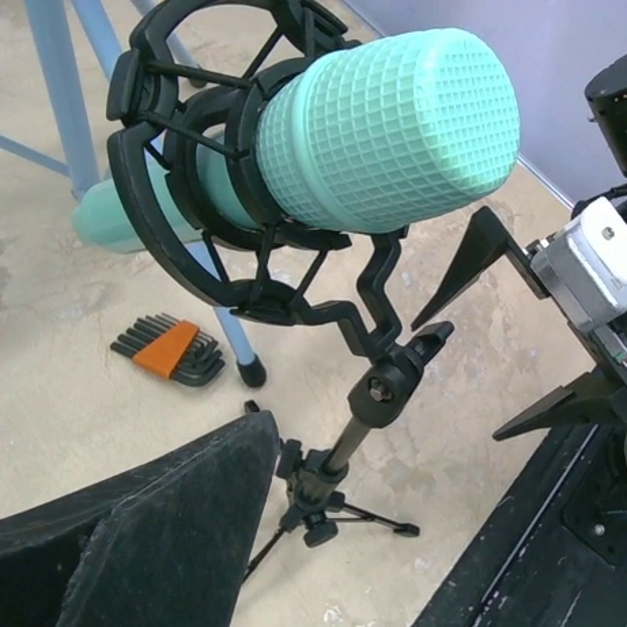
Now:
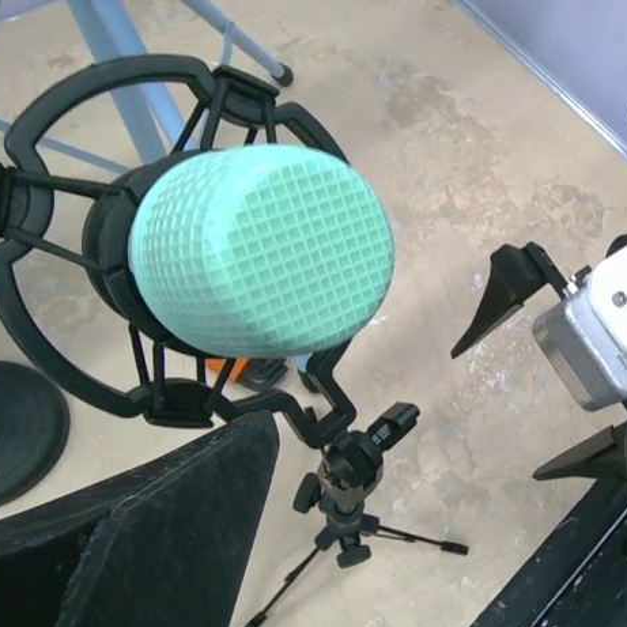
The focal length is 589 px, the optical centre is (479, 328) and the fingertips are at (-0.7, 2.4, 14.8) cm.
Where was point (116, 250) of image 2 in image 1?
[246, 136]
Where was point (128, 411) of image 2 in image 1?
[226, 300]
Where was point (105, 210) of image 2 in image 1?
[230, 103]
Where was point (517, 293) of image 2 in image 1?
[491, 253]
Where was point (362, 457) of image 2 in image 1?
[409, 366]
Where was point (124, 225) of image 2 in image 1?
[255, 113]
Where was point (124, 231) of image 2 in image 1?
[254, 119]
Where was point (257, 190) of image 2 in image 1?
[450, 54]
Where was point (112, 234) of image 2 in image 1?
[245, 121]
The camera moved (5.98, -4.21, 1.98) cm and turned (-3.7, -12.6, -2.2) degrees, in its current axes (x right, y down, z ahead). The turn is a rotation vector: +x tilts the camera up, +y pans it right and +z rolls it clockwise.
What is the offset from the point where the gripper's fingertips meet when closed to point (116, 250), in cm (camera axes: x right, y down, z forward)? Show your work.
Same point in image 1: (246, 136)
Lens distortion: small
With the camera's turn undone = (246, 136) rotated by (3.7, 12.6, 2.2) degrees = (390, 99)
Shift in x = 390 - 116 = 274 px
Pixels from centre = 390 - 479 = -89 px
Depth = (focal length * move right - pixels from centre * move ahead) / shift = (589 * 5.98 - (-89) * 1.98) / 274 = (3522.22 - (-176.22)) / 274 = 3698.44 / 274 = 13.5 cm
Right of the camera = (x - centre x) * depth / focal length = (116 - 479) * 13.5 / 589 = -8.3 cm
Down from the camera = (y - centre y) * depth / focal length = (250 - 328) * 13.5 / 589 = -1.8 cm
From the fingertips = (right, down, depth) - fingertips = (-8.3, -1.8, 13.5) - (-0.7, 2.4, 14.8) = (-7.6, -4.2, -1.3) cm
Between the fingers? no
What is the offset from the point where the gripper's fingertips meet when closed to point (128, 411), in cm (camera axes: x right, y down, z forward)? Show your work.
Same point in image 1: (226, 300)
Lens distortion: small
With the camera's turn undone = (226, 300) rotated by (3.7, 12.6, 2.2) degrees = (369, 258)
Shift in x = 369 - 128 = 241 px
Pixels from centre = 369 - 479 = -110 px
Depth = (focal length * move right - pixels from centre * move ahead) / shift = (589 * 5.98 - (-110) * 1.98) / 241 = (3522.22 - (-217.8)) / 241 = 3740.02 / 241 = 15.5 cm
Right of the camera = (x - centre x) * depth / focal length = (128 - 479) * 15.5 / 589 = -9.2 cm
Down from the camera = (y - centre y) * depth / focal length = (411 - 328) * 15.5 / 589 = 2.2 cm
From the fingertips = (right, down, depth) - fingertips = (-9.2, 2.2, 15.5) - (-0.7, 2.4, 14.8) = (-8.5, -0.2, 0.7) cm
Between the fingers? no
